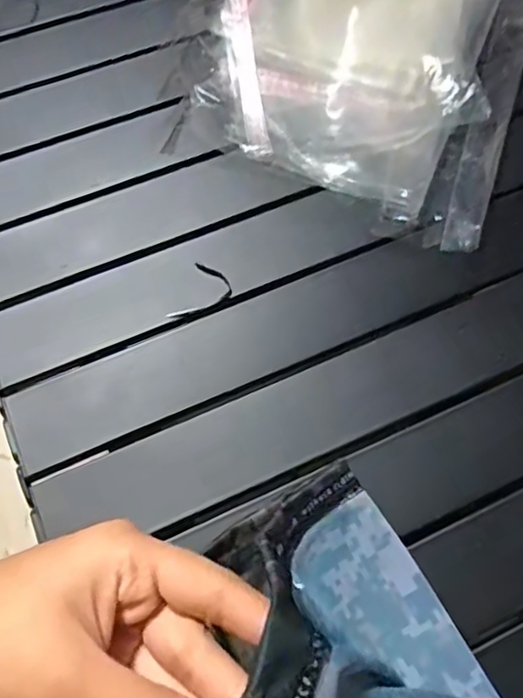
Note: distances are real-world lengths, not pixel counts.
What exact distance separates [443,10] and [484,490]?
1.233ft

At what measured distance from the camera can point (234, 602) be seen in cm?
19.0

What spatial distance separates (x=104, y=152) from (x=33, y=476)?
237mm

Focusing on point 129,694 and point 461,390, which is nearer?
point 129,694

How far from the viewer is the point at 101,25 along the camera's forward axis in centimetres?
47.6

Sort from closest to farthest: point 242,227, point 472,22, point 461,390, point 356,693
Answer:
point 356,693 → point 461,390 → point 242,227 → point 472,22

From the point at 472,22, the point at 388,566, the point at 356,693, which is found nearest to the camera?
the point at 356,693

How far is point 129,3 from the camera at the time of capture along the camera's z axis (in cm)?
48.5

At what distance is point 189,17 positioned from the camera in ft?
1.51

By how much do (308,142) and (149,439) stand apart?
23.9 centimetres

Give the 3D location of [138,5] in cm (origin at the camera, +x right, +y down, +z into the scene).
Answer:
(-10.2, -28.5, 48.2)

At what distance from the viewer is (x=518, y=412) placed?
1.161 feet

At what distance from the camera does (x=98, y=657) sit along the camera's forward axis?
7.07 inches

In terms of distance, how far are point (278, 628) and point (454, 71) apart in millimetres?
414

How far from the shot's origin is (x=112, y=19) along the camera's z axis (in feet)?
1.58

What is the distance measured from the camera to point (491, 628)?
0.31 m

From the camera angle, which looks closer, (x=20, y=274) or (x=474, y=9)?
(x=20, y=274)

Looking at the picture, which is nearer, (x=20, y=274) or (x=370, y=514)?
(x=370, y=514)

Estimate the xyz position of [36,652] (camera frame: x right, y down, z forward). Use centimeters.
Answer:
(-6.7, 9.0, 17.6)

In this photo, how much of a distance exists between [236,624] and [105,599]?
43 mm

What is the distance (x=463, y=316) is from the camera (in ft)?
1.25

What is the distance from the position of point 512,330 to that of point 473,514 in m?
0.12

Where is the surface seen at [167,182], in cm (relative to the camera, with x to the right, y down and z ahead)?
(-6.8, -12.0, 42.1)
